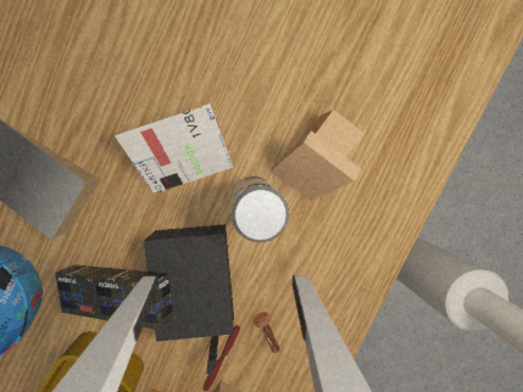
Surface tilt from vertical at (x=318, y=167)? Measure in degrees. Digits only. 27
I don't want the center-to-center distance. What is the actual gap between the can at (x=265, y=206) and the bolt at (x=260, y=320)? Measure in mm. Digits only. 136
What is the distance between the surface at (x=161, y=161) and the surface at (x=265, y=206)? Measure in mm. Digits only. 161
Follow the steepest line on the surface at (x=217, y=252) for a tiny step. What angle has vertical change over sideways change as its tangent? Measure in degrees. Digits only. 0
